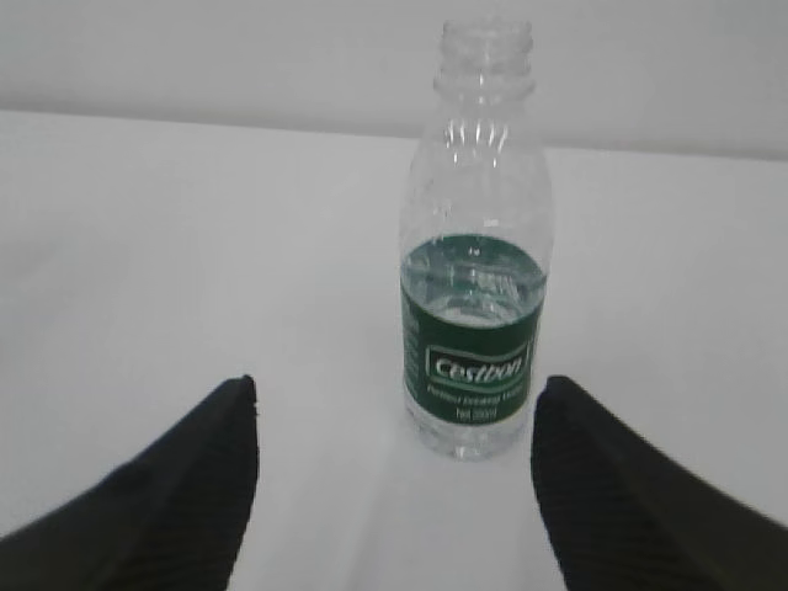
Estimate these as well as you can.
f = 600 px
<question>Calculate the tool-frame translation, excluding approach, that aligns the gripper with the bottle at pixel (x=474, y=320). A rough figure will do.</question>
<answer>You'd move 3 centimetres to the right and 3 centimetres down.</answer>
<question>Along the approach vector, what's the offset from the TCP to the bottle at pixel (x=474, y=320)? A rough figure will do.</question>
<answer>Approximately 9 centimetres.</answer>
